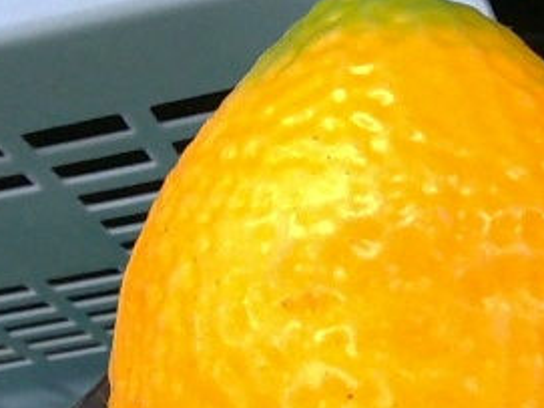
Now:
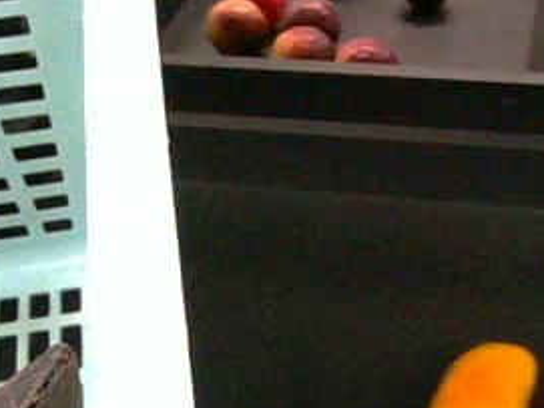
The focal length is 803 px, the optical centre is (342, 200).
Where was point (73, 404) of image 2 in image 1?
on the gripper
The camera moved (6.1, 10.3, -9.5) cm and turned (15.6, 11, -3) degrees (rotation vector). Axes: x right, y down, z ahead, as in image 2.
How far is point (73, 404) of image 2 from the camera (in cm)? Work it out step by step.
In image 1: it moves with the camera, so can't triangulate
Depth by eye ≈ 10.1 cm
